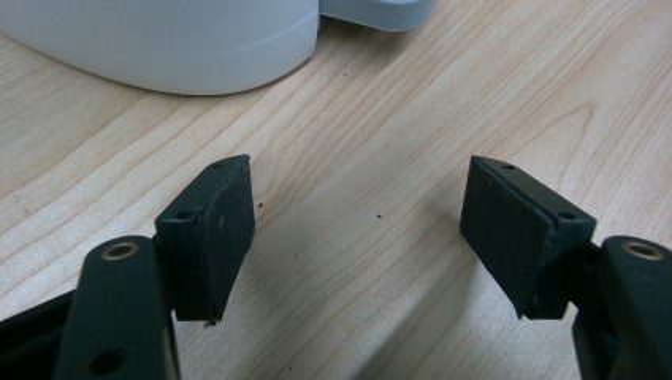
Distance of pixel [446, 227] from the lens? No need to be exact. Don't use digits.
Eleven centimetres.

Distance of pixel [400, 148] from the lens? No need to be exact. Don't use digits.
Twelve centimetres.

Distance of pixel [357, 37] from the lens? No need to be exact. Don't use digits.
Fourteen centimetres.

Distance of pixel [642, 186] from the lens? No need to be exact. Don't use digits.
Eleven centimetres.

Distance of pixel [371, 68] from the lens? No need to be exact. Don't use digits.
Fourteen centimetres.

Distance of pixel [325, 168] from the lens? No need to be exact. Don't use digits.
Twelve centimetres.

how far away is pixel [430, 277] from the camera in this shot
No need to be exact. Don't use digits.
Ten centimetres.

